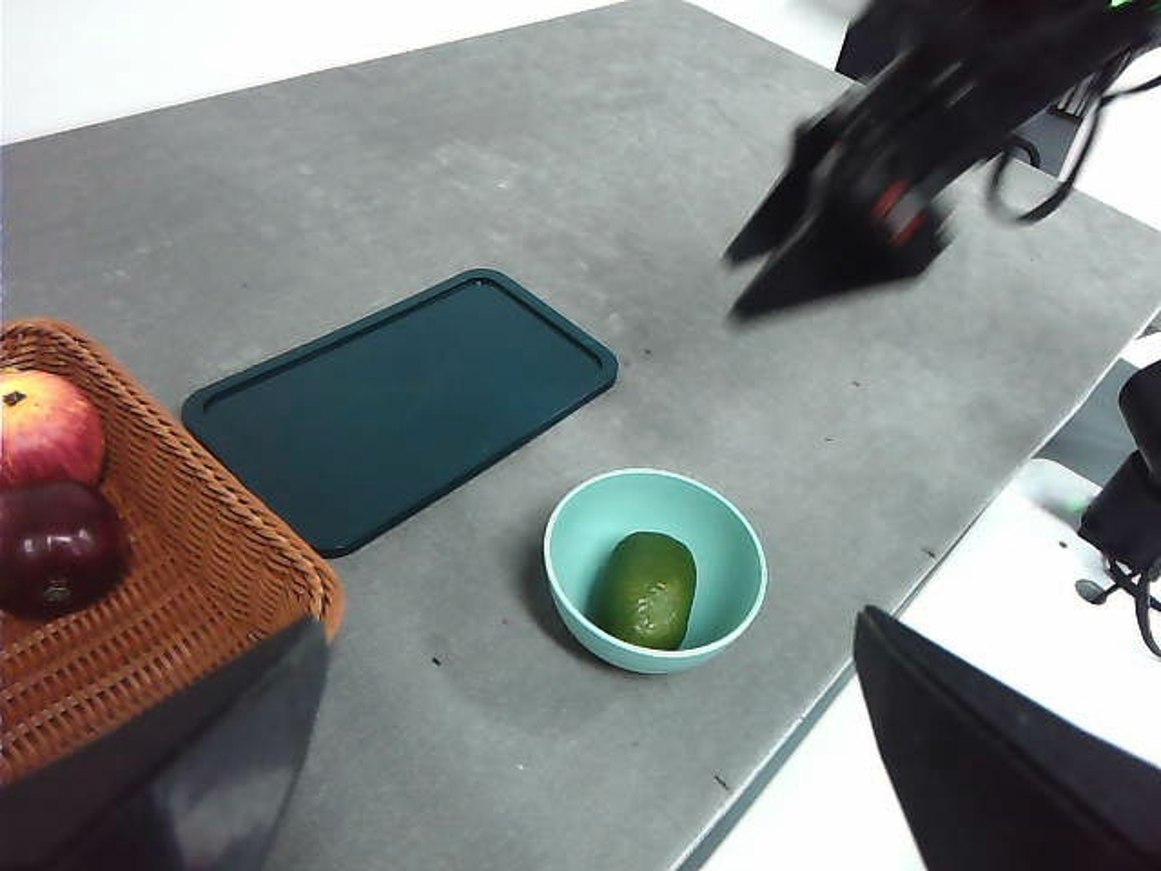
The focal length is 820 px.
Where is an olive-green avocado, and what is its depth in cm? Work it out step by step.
Pixel: (650, 588)
Edge pixels: (597, 579), (691, 599)
Span in pixels = sqrt((691 - 597)**2 + (599 - 579)**2) = 96 px
Real span ~ 5.1 cm
Distance from the camera = focal length * real span / span in pixels = 820 * 5.1 / 96 = 43.6 cm
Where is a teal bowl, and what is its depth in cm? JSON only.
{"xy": [704, 523], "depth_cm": 47.7}
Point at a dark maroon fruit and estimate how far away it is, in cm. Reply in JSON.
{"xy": [57, 547], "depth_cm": 38.5}
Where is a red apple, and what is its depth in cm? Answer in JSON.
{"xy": [40, 425], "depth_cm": 41.4}
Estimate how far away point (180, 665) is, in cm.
40.6
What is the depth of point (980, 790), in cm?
8.9
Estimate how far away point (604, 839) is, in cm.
38.7
